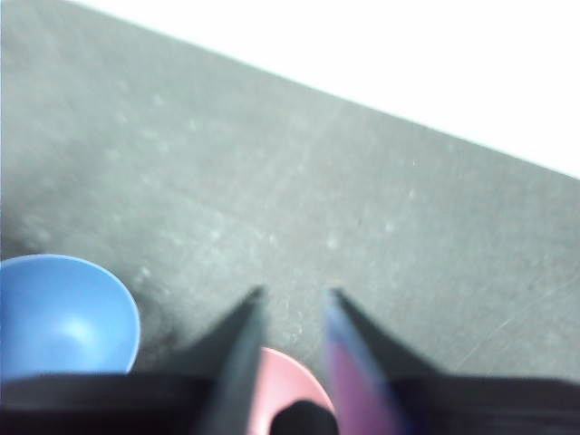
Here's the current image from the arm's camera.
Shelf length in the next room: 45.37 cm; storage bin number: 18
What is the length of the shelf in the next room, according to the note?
45.37 cm
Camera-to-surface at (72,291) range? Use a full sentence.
The camera is separated from the surface at (72,291) by 367 millimetres.
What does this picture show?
A gripper's blurry fingers are over a grey, marked surface with a blue bowl at the left and a pink bowl partly hidden at the bottom.
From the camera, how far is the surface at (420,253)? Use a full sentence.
Measured from the camera, the surface at (420,253) is 524 millimetres away.
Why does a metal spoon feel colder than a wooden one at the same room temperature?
Metal conducts heat away from your hand faster than wood does.
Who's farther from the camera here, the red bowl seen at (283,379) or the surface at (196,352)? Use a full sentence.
Seen from the camera, of the red bowl seen at (283,379) and the surface at (196,352) the further one is the red bowl seen at (283,379).
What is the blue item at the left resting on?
It is resting on the grey surface.
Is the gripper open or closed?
It is open.
